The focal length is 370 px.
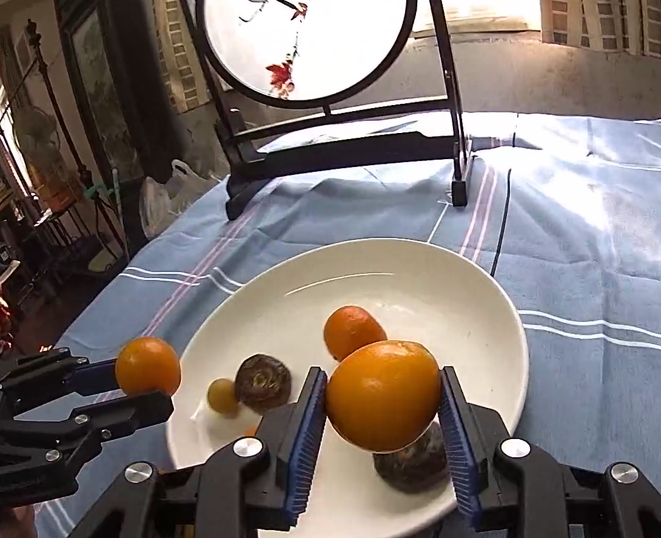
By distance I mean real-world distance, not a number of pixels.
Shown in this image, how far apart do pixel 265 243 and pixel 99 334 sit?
9.93 inches

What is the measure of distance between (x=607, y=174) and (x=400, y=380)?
1.436ft

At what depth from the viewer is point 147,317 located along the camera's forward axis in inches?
16.35

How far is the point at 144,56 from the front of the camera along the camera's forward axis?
1.31m

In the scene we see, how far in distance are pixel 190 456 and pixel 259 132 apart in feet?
1.50

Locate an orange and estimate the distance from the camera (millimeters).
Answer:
[383,394], 103 millimeters

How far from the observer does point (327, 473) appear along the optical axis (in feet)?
0.67

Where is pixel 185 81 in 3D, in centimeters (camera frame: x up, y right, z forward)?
(64.1, -51.9, 111.0)

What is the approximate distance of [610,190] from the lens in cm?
33.5

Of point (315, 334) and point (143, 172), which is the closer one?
point (315, 334)

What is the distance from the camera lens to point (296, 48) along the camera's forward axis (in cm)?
43.2

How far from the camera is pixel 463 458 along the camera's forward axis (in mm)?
76

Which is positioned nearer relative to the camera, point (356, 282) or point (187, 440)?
point (187, 440)

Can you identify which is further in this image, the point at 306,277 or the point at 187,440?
the point at 306,277

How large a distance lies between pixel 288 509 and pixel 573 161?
20.18 inches

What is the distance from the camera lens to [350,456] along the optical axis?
20.9 cm

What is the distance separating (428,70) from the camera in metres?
1.00

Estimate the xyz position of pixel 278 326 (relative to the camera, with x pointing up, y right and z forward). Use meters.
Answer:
(-0.050, -0.046, 0.323)
